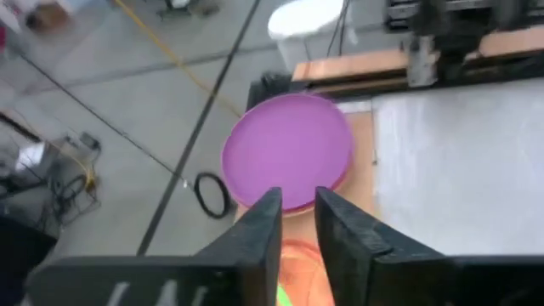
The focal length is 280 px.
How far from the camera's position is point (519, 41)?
56.0 centimetres

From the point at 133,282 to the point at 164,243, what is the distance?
5.659 ft

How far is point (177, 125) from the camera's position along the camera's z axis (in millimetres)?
2150

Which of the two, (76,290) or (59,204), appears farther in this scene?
(59,204)

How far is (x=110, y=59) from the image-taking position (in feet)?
10.633

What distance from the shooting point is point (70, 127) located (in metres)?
2.648

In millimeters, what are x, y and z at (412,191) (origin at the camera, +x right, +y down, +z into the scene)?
(243, 63, 481)

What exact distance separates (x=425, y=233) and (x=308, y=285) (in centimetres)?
24.0

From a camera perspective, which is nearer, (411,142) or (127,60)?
(411,142)

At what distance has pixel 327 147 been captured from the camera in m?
0.359

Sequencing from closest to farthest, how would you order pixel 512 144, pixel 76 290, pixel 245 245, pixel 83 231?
1. pixel 76 290
2. pixel 245 245
3. pixel 512 144
4. pixel 83 231

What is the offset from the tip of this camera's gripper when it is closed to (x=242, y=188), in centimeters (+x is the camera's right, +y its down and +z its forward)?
(-5.2, 2.5, 26.1)

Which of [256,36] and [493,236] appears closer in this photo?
[493,236]

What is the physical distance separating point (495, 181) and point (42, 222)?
260.8cm

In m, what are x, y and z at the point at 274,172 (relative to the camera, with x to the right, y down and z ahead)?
(0.000, 0.023, 0.368)

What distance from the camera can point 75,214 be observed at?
1947 mm

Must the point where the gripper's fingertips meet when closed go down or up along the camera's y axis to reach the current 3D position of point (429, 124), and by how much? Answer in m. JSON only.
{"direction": "up", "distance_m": 0.081}

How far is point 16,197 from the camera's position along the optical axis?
7.274 ft

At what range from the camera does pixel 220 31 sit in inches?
110.50

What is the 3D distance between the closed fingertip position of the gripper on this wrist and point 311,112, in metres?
0.307

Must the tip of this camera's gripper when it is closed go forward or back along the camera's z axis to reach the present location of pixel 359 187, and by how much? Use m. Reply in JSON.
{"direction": "forward", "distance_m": 0.250}

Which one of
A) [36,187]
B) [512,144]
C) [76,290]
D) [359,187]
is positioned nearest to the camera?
[76,290]

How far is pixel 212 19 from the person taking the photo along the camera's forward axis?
302.3 centimetres

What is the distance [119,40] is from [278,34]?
3.228m

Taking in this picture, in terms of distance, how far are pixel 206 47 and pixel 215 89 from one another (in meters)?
0.695

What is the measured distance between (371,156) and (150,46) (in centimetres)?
335.1

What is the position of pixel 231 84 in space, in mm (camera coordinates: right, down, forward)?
(-352, -586, 2275)
